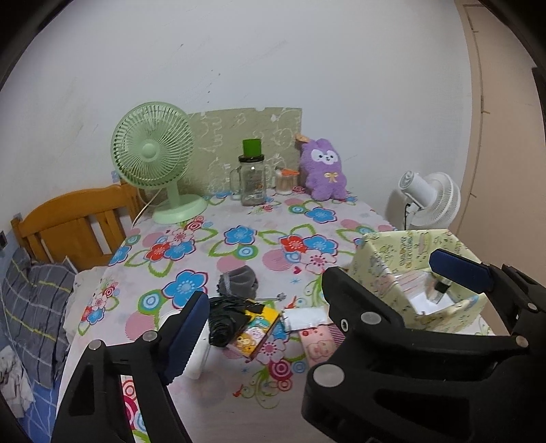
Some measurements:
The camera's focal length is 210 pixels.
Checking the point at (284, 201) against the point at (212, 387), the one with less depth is the point at (212, 387).
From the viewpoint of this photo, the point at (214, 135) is 60 cm away.
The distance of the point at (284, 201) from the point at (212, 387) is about 53 cm.
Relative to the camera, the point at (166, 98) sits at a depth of 49 cm.
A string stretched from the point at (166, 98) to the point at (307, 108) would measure 47 cm.
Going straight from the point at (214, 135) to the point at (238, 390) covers 67 cm.
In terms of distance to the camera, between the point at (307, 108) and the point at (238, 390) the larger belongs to the point at (307, 108).
